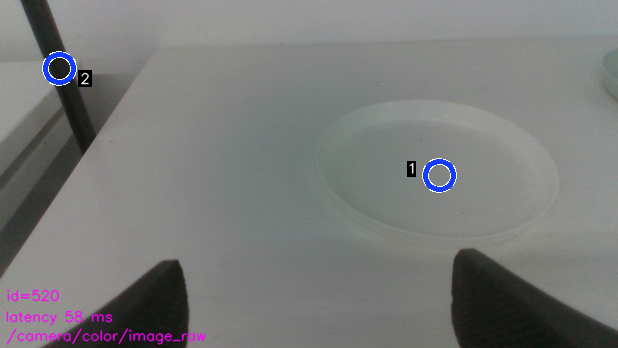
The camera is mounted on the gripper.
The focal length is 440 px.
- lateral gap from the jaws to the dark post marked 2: Left 22.0cm
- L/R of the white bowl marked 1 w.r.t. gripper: Right
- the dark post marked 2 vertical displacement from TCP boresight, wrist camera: Up 2.2cm
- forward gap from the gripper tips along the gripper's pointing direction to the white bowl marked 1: 24.0cm
